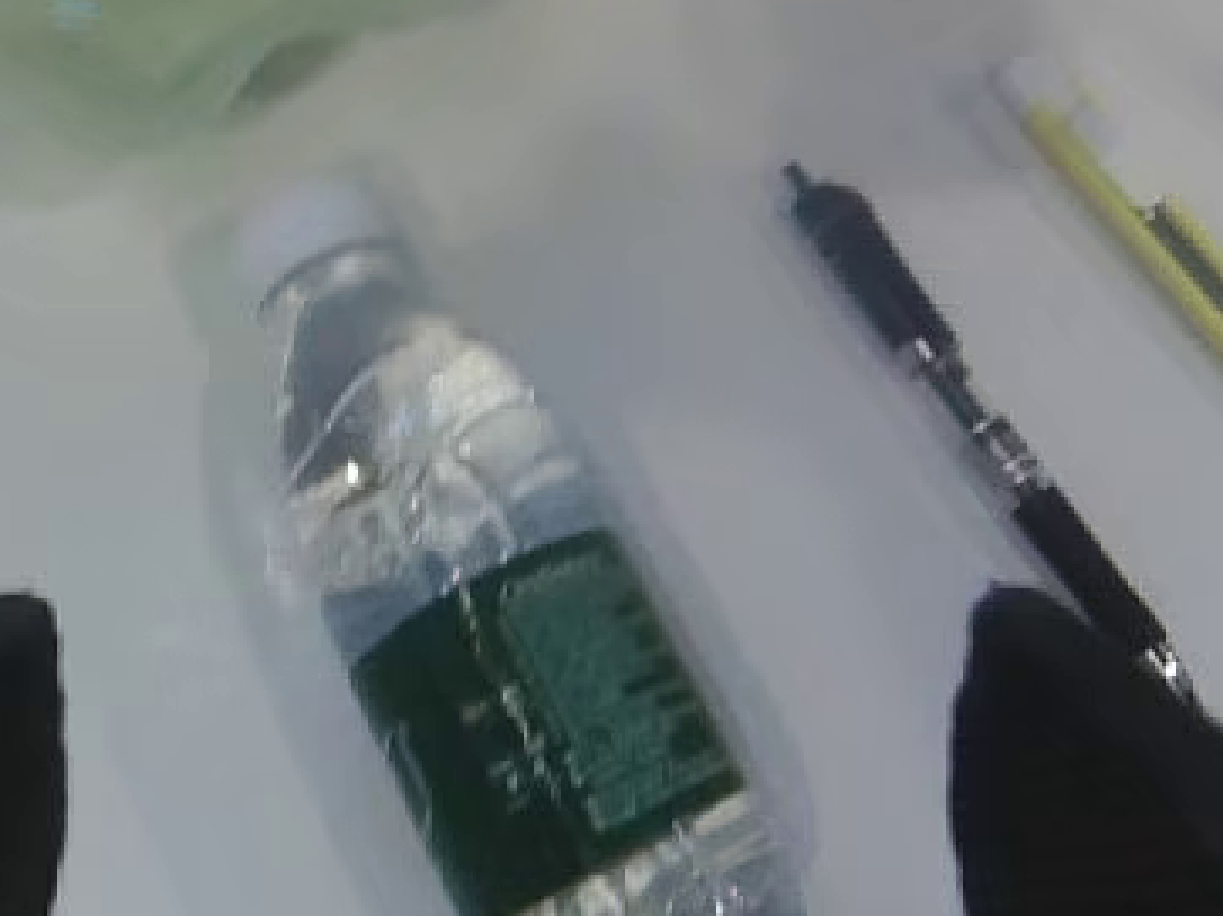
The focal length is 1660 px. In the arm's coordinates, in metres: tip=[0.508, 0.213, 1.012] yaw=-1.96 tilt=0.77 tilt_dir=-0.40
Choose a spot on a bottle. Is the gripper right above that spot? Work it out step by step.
Bottle: pixel (589, 816)
Spot straight below the gripper: (489, 874)
Error right in the picture ≈ 0.017 m
Error up in the picture ≈ 0.009 m
Picture right, in the arm's axes = (cos(yaw), sin(yaw)) = (cos(-1.96), sin(-1.96)) = (-0.379, -0.925)
Picture up, in the arm's axes = (-sin(yaw), cos(yaw)) = (0.925, -0.379)
Move = error right * picture right + error up * picture up = 0.017 * (-0.379, -0.925) + 0.009 * (0.925, -0.379) = (0.002, -0.019) m
Target = tip + move = (0.508, 0.213) + (0.002, -0.019) = (0.510, 0.194) m
Length of the move = sqrt(0.002^2 + (-0.019)^2) = 0.019 m
Lined up (within 0.02 m)? 0.019 < 0.02, so yes
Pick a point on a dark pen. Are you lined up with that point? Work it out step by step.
Dark pen: pixel (836, 218)
Spot straight below the gripper: (489, 874)
Error right in the picture ≈ 0.081 m
Error up in the picture ≈ 0.146 m
Picture right, in the arm's axes = (cos(yaw), sin(yaw)) = (cos(-1.96), sin(-1.96)) = (-0.379, -0.925)
Picture up, in the arm's axes = (-sin(yaw), cos(yaw)) = (0.925, -0.379)
Move = error right * picture right + error up * picture up = 0.081 * (-0.379, -0.925) + 0.146 * (0.925, -0.379) = (0.104, -0.130) m
Target = tip + move = (0.508, 0.213) + (0.104, -0.130) = (0.612, 0.083) m
Length of the move = sqrt(0.104^2 + (-0.130)^2) = 0.166 m
Lined up (within 0.02 m)? 0.166 >= 0.02, so no
